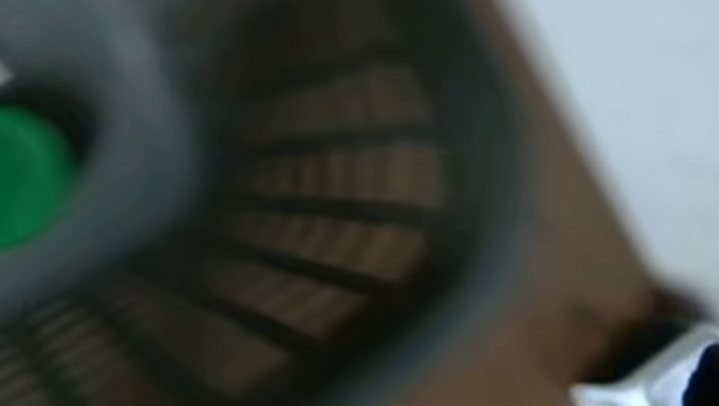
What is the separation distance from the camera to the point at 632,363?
71.0 cm

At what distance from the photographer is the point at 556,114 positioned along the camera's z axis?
687 millimetres

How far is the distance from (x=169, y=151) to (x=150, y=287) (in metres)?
0.106

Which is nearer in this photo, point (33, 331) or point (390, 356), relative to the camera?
point (390, 356)

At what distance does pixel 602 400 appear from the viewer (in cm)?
66.1

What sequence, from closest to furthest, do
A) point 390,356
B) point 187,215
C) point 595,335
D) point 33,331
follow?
point 390,356
point 33,331
point 187,215
point 595,335

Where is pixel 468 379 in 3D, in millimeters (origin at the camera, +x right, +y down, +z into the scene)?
(87, 140, 628)

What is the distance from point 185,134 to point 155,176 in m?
0.032

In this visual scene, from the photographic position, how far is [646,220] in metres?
0.701

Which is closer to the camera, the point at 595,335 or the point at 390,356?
the point at 390,356

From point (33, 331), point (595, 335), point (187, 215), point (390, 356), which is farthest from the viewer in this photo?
point (595, 335)

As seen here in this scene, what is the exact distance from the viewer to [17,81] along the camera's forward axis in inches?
16.52

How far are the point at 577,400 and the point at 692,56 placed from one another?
12.28 inches

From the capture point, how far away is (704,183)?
2.059 ft

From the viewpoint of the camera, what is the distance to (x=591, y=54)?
623 millimetres

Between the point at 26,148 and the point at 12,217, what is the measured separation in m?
0.033

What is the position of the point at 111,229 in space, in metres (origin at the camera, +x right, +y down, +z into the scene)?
(-0.148, 0.015, 0.444)

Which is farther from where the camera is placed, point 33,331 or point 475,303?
point 33,331

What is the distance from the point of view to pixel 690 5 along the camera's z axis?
53.6cm

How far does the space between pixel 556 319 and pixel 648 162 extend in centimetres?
15.8

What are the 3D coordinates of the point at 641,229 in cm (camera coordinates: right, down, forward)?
(26.1, 2.3, 71.3)

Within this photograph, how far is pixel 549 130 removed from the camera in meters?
0.682

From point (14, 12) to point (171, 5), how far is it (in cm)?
9.1
